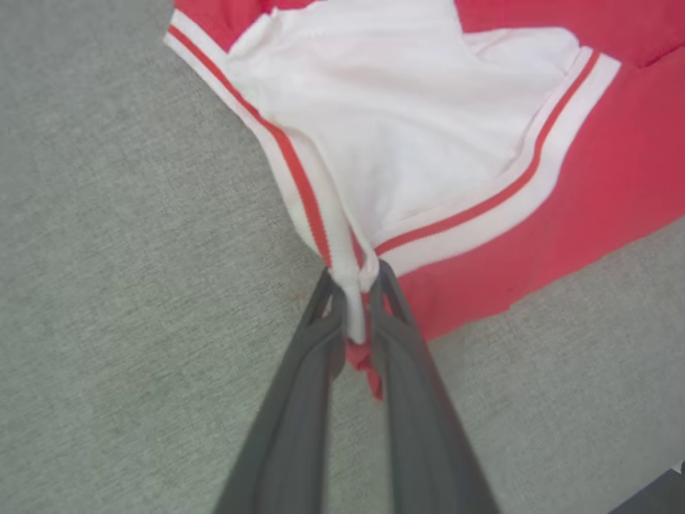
What's the distance from my viewpoint to the surface at (607,379)? Answer in millimetres. Leave out the unit.
156
Camera-to-surface at (473,22) range? Answer in millimetres. Leave out the unit.
152
The surface at (434,233) from the surface at (547,376), distance? Answer in millimetres. Leave out the unit.
88
depth from camera for the surface at (547,376)
Answer in millimetres. Leave out the unit.
155
Find the depth of the surface at (434,233). Answer in millimetres. Leave out the unit.
142
Give me the range from the camera to the surface at (511,407). Answer in millimetres. Leave out the unit.
155
